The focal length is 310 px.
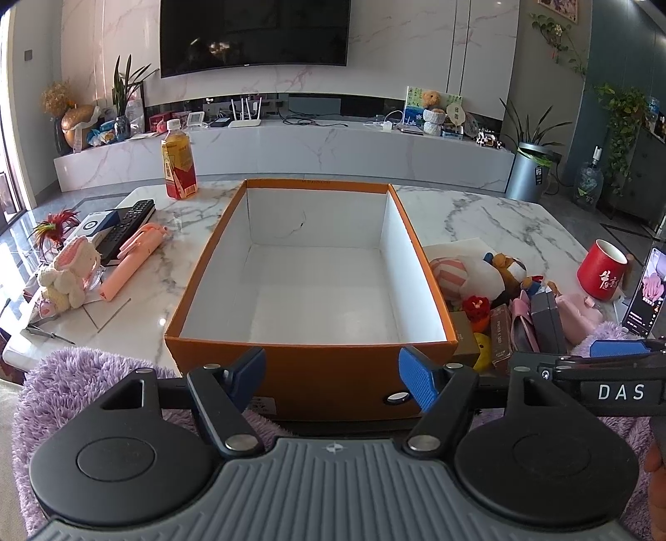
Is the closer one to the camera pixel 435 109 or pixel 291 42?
pixel 291 42

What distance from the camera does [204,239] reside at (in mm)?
495

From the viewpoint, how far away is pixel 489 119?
6.054ft

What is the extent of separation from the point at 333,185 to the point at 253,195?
11.9 cm

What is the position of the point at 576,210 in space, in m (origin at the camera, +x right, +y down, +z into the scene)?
(2.050, -0.579, 1.994)

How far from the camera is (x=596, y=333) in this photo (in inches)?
9.22

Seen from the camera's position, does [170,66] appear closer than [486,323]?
No

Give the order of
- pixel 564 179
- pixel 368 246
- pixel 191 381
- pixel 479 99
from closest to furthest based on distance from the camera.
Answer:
pixel 191 381 < pixel 368 246 < pixel 479 99 < pixel 564 179

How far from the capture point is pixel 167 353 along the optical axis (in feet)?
1.01

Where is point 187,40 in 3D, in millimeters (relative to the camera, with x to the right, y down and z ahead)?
(-902, -1474, 1346)

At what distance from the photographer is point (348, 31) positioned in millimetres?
1422

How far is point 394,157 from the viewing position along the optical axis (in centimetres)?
181.1

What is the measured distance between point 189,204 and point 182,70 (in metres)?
1.60

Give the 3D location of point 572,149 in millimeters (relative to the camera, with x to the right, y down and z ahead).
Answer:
(2063, -1119, 1934)

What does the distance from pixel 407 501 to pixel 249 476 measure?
30 millimetres

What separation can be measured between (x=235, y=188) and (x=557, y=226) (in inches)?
33.10

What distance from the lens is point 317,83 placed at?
170.9 centimetres

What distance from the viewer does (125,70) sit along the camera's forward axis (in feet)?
4.58

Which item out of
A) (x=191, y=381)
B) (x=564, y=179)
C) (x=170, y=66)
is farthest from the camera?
(x=564, y=179)

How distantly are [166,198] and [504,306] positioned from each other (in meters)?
0.71

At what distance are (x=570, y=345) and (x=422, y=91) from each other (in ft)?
6.30

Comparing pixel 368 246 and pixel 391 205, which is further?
pixel 368 246

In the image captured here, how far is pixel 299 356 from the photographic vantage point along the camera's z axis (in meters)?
0.21
